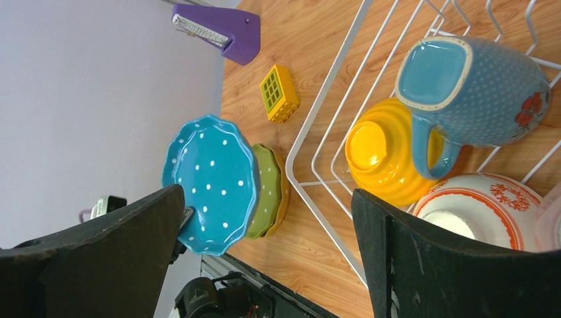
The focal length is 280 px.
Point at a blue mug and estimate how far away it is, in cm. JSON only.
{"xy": [472, 86], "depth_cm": 17.8}
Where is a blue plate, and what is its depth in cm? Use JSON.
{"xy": [211, 161], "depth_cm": 41.0}
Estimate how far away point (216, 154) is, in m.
0.404
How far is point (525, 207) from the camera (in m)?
0.205
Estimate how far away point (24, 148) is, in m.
0.643
